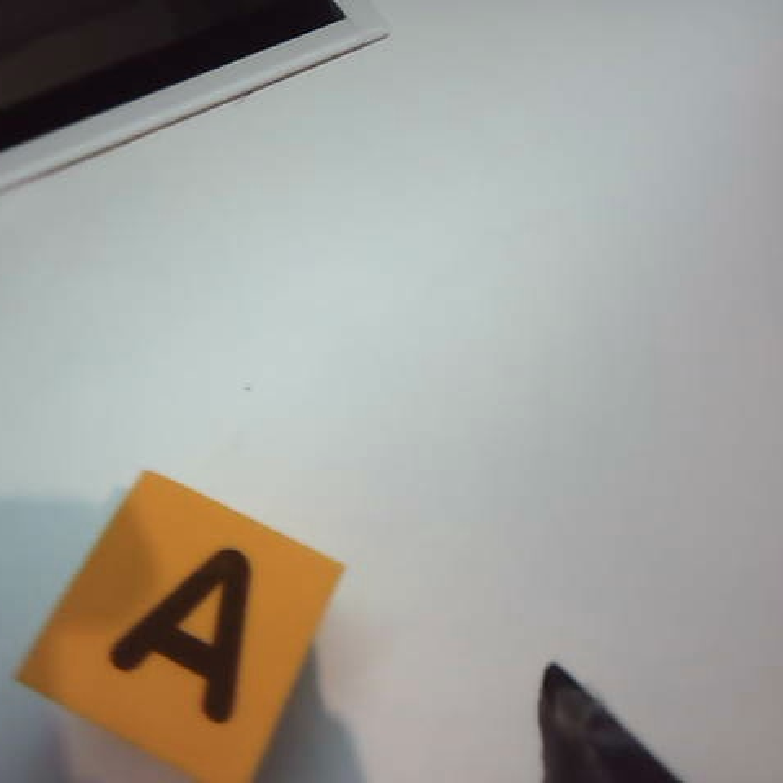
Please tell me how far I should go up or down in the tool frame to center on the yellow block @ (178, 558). 0.9 inches down.
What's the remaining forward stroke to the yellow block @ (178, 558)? 2.0 inches.
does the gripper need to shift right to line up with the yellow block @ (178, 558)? No.
